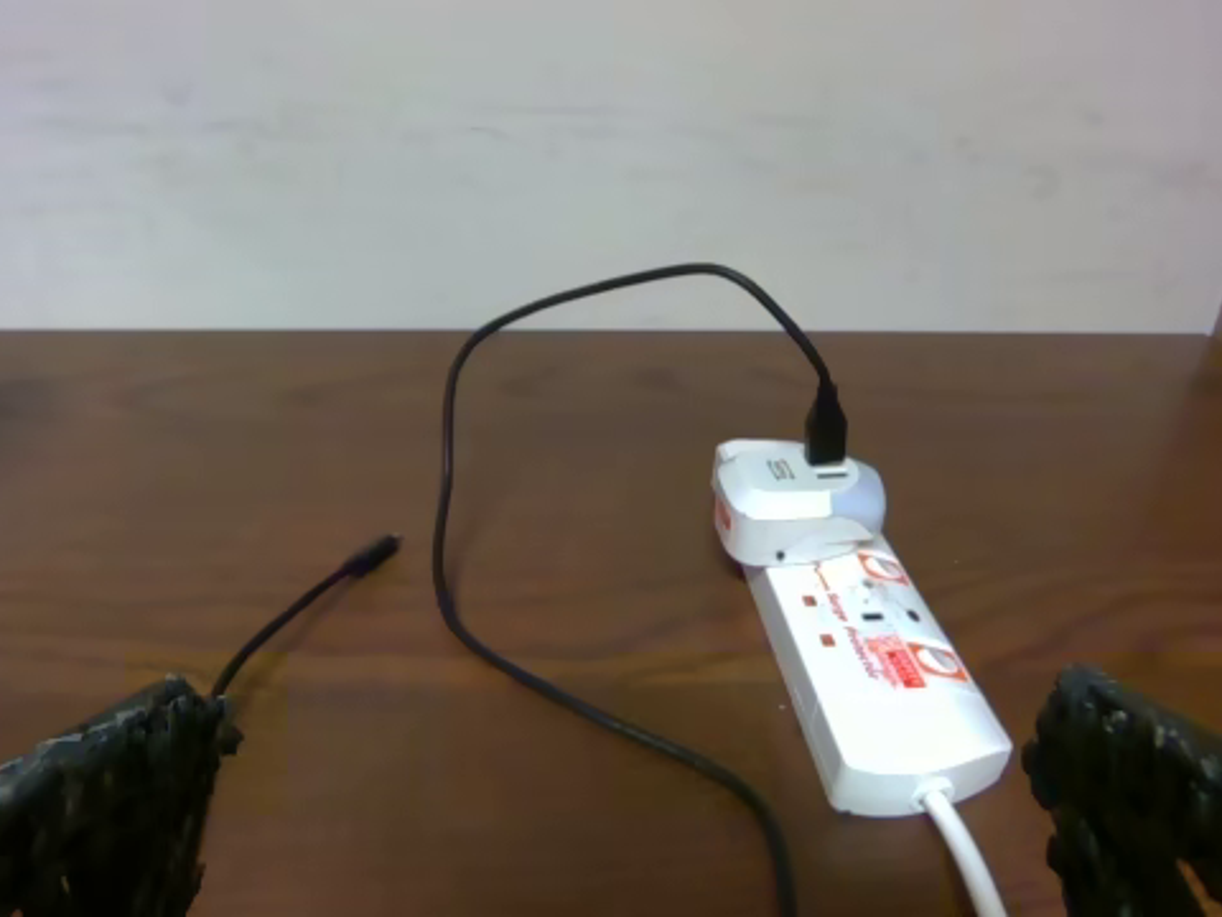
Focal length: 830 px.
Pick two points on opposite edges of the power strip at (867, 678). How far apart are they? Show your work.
Real span ≈ 6.1 cm
Opposite edges: (796, 705), (951, 647)
Span in pixels = √((951 - 796)² + (705 - 647)²) = 165 px
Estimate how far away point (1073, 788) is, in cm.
8.9
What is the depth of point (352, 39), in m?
0.50
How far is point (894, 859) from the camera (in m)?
0.26
